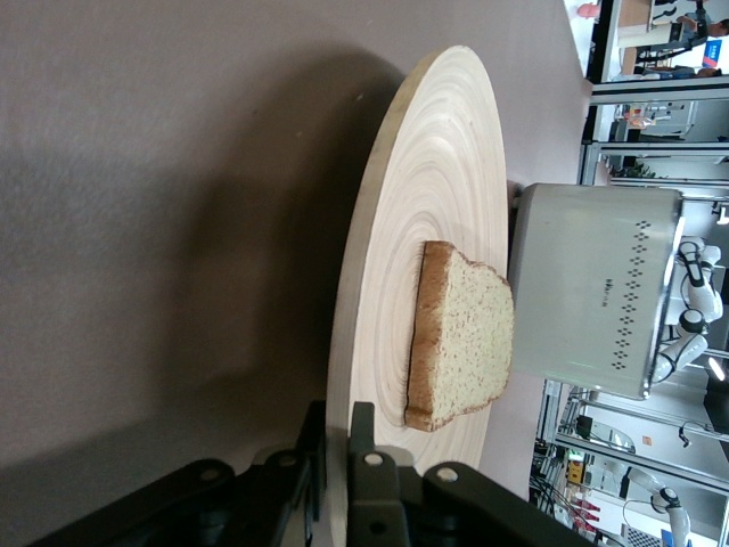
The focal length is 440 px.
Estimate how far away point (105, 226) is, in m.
0.123
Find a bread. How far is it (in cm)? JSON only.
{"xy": [464, 308], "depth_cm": 29.0}
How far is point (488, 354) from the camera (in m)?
0.338
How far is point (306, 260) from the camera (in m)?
0.205
